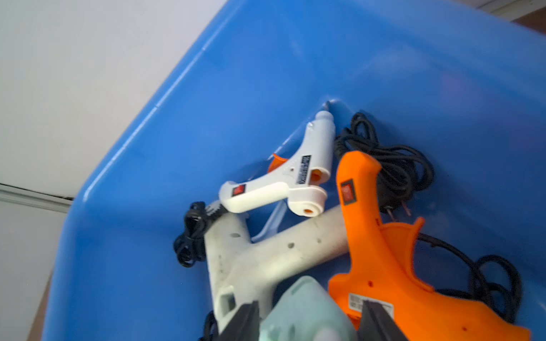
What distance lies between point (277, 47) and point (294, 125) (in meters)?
0.08

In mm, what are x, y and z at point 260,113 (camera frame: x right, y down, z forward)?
(-11, -51, 238)

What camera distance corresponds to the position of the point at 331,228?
0.568 feet

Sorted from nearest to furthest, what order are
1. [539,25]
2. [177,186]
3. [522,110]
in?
1. [522,110]
2. [539,25]
3. [177,186]

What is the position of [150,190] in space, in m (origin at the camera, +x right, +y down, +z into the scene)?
(-0.124, 0.020, 0.260)

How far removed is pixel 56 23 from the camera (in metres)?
0.23

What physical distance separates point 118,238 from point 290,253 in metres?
0.18

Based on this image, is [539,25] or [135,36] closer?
[539,25]

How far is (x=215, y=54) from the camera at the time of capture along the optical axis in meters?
0.20

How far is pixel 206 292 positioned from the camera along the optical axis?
0.27 metres

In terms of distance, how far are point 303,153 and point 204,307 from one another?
0.18m

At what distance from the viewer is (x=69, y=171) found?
52.7 centimetres

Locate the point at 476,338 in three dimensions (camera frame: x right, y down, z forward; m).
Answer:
(0.085, 0.065, 0.089)

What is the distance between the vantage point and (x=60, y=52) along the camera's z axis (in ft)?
0.86

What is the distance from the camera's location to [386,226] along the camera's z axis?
13.1 cm

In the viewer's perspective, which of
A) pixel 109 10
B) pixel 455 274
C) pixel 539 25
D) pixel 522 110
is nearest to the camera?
pixel 522 110

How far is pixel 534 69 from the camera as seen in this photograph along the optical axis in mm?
60

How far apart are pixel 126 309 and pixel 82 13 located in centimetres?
23.5

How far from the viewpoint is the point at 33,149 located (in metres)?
0.45

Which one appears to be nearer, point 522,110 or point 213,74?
point 522,110

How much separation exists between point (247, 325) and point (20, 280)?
839mm

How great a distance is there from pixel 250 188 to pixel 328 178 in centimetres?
7.0

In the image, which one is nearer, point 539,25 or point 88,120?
point 539,25
